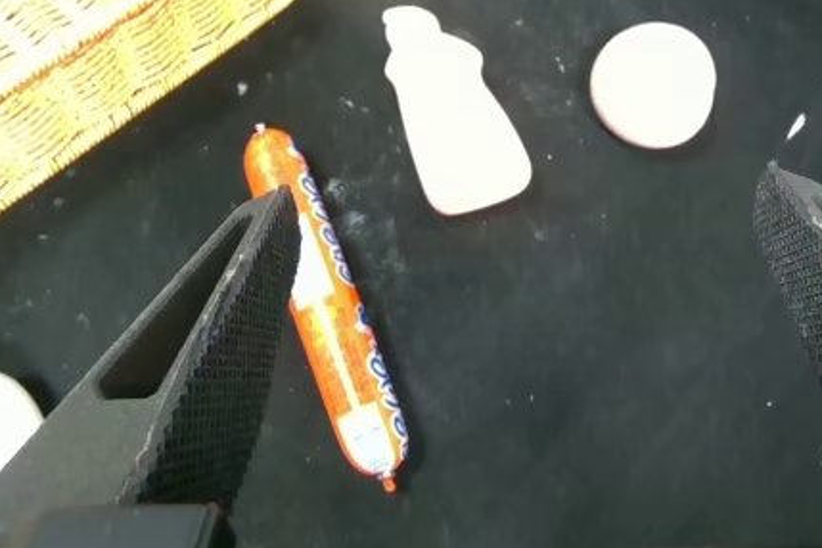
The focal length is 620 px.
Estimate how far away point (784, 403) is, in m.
0.30
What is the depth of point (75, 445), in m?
0.07
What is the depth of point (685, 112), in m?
0.33
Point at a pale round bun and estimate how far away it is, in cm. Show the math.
Position in the image: (652, 73)
Edges: (653, 23), (653, 148)
Span in the image = 148 − 23 = 125 px
Real span ≈ 6.8 cm
Depth = focal length × real span ÷ span in the image = 620 × 6.8 ÷ 125 = 33.7 cm
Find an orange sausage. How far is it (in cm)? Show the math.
Position in the image: (324, 305)
Edges: (259, 125), (392, 488)
Span in the image = √((392 − 259)² + (488 − 125)²) = 387 px
Real span ≈ 17.6 cm
Depth = focal length × real span ÷ span in the image = 620 × 17.6 ÷ 387 = 28.2 cm
